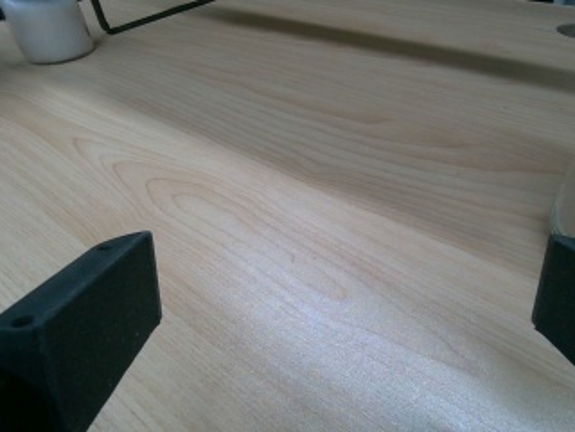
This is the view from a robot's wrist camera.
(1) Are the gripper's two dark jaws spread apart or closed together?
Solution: They are spread wide apart.
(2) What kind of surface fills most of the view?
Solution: It is a light tabletop with a wood-grain pattern.
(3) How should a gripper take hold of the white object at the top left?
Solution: Close the jaws gently around its sides and keep it level while lifting, in case it holds something.
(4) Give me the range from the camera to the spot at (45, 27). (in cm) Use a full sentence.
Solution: Looking through the camera, the spot at (45, 27) is about 35.3 centimeters away.
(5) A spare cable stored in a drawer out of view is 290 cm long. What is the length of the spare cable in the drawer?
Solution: The spare cable is 290 cm long.
